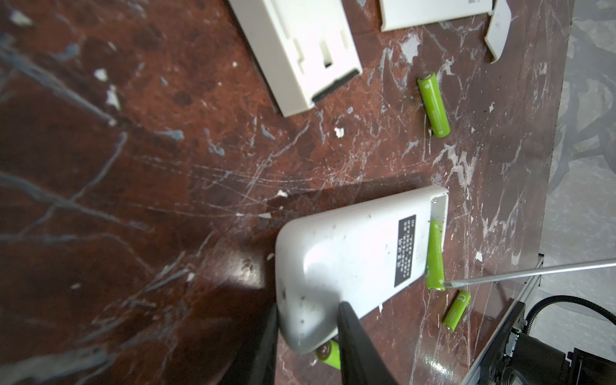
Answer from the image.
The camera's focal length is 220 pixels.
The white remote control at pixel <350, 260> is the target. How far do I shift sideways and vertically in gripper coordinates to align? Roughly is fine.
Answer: right 2cm, up 2cm
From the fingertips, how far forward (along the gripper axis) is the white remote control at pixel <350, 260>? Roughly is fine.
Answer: about 1cm
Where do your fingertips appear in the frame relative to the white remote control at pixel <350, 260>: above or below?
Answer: below
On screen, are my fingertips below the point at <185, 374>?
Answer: no
